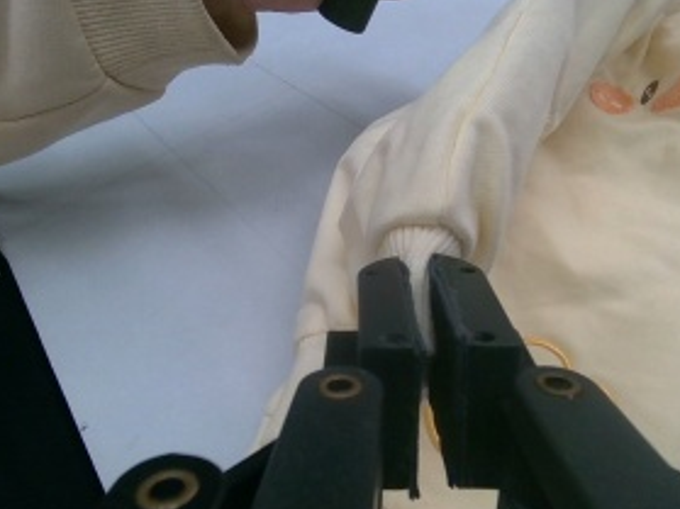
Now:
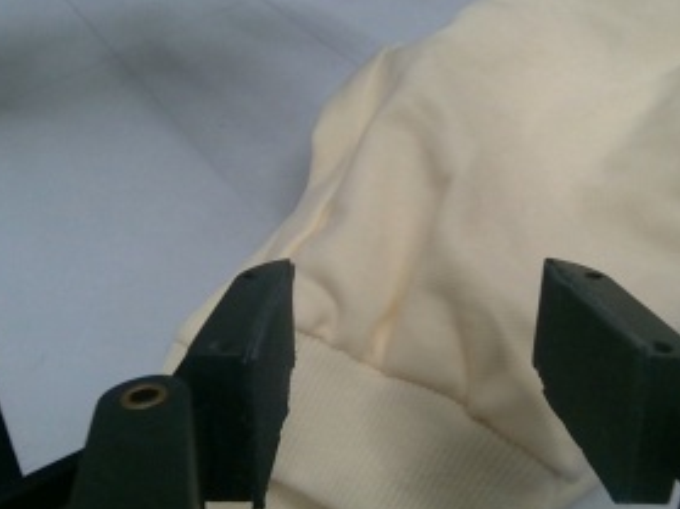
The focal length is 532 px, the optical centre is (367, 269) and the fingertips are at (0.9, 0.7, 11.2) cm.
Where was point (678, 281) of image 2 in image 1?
out of view
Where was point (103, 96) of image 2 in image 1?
[165, 188]
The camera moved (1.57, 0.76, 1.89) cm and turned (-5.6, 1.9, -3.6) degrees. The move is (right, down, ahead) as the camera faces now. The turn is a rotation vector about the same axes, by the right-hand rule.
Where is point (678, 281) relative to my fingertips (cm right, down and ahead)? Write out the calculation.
In image 1: out of view, so can't triangulate
Depth ≈ 15.3 cm
Right of the camera = (x − centre x) × depth ÷ focal length = (678 − 367) × 15.3 ÷ 532 = 8.9 cm
Down from the camera = (y − centre y) × depth ÷ focal length = (281 − 269) × 15.3 ÷ 532 = 0.3 cm
From the fingertips = (right, down, depth) − fingertips = (8.9, 0.3, 15.3) − (0.9, 0.7, 11.2) = (8.0, -0.4, 4.1) cm
Would closing now pinch that exact spot? no
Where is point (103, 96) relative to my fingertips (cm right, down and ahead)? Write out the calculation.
In image 1: (165, 188)
Lens distortion: small
Without the rotation = (165, 188) rotated by (5.6, -1.9, 3.6) degrees = (147, 119)
Disparity in x = 147 − 103 = 44 px
Pixels from centre = 147 − 367 = -220 px
Depth = (focal length × move right − pixels from centre × move ahead) ÷ disparity = (532 × 1.57 − (-220) × 1.89) ÷ 44 = (835.24 − (-415.8)) ÷ 44 = 1251.04 ÷ 44 = 28.4 cm
Right of the camera ≈ -14.2 cm
Down from the camera ≈ -9.4 cm
From the fingertips = (right, down, depth) − fingertips = (-14.2, -9.4, 28.4) − (0.9, 0.7, 11.2) = (-15.1, -10.1, 17.2) cm
Would closing now pinch that exact spot? no
